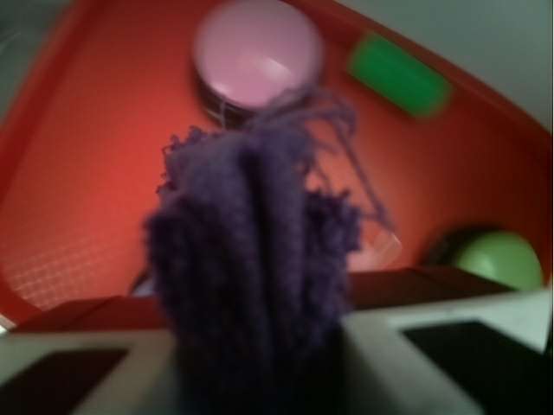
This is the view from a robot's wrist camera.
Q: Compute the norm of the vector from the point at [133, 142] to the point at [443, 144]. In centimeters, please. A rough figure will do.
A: 22 cm
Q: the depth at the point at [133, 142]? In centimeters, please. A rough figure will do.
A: 19 cm
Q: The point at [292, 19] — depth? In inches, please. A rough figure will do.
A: 6 in
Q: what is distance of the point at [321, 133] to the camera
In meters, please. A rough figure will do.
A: 0.19 m
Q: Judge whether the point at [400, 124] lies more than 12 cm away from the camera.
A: yes
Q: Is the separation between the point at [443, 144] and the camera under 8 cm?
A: no
